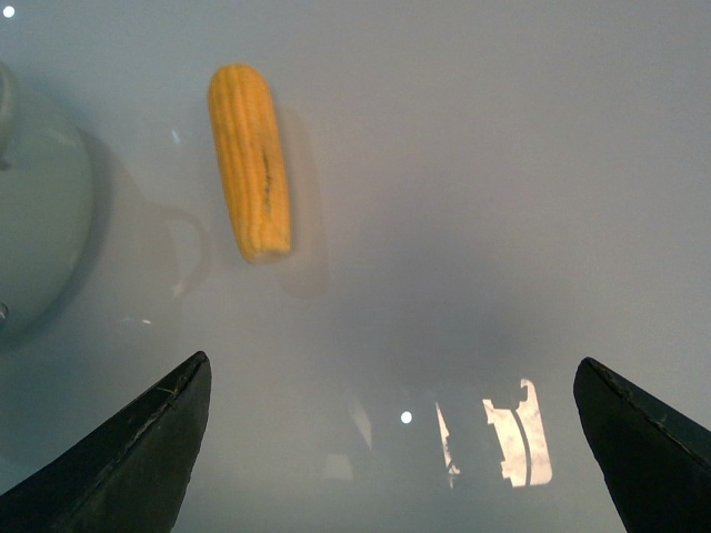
1. Looking at this photo, what's the depth of the surface at x=30, y=130? Give it in cm. Just the number.
30.4
2. Judging from the image, how far is the surface at x=130, y=493 from the surface at x=359, y=349? Give it in cm. Just the number.
26.8
3. How much distance separates the camera from the surface at x=646, y=222? Give it in cm. Just the number.
31.4
4. Give me the depth of the surface at x=359, y=349. Give it in cm. Just the number.
33.4
5. Camera-to-surface at x=254, y=131 range? Give it in cm. Just the number.
32.1
